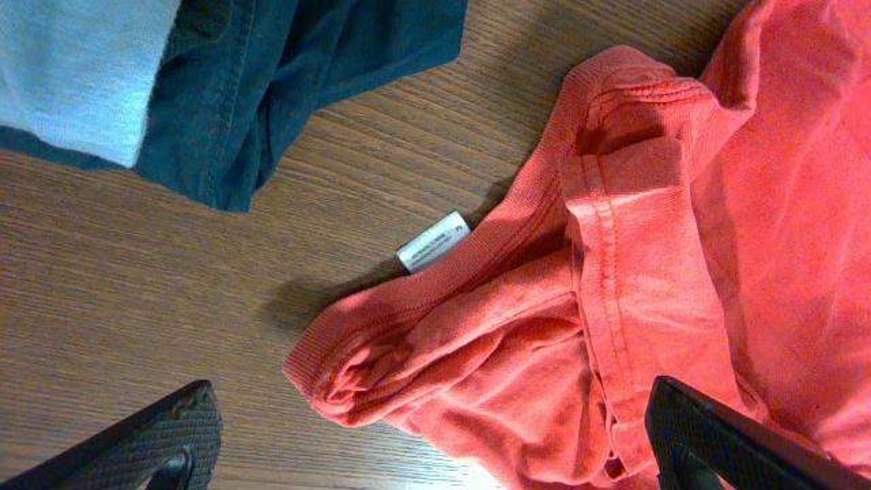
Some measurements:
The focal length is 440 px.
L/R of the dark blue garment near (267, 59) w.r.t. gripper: left
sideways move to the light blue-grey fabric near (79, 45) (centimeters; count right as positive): -7.9
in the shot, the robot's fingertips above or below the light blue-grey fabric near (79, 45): below
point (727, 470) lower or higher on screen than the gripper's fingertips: lower
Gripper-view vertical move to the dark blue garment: up
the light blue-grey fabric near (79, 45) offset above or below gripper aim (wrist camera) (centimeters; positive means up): 6.9
